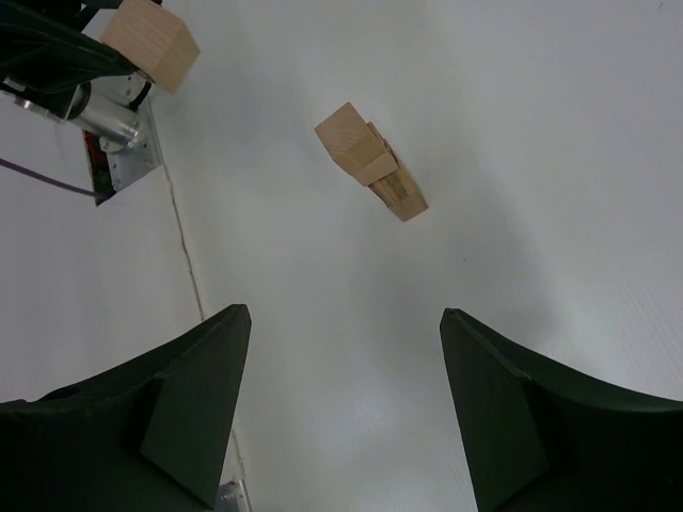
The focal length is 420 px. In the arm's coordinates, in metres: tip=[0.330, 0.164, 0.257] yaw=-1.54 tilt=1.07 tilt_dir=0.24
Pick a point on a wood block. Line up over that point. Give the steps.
Wood block: pixel (147, 34)
Where the gripper would land: (448, 331)
Offset right in the image ≈ -0.100 m
Offset up in the image ≈ 0.140 m
Image right, in the arm's axes = (cos(yaw), sin(yaw)) = (cos(-1.54), sin(-1.54)) = (0.031, -1.000)
Image up, in the arm's axes = (-sin(yaw), cos(yaw)) = (1.000, 0.031)
Move = offset right × image right + offset up × image up = -0.100 × (0.031, -1.000) + 0.140 × (1.000, 0.031) = (0.137, 0.104) m
Goal = tip + move = (0.330, 0.164) + (0.137, 0.104) = (0.467, 0.268) m
Length of the move = √(0.137² + 0.104²) = 0.172 m
Lined up already (within 0.02 m)? 0.172 ≥ 0.02, so no
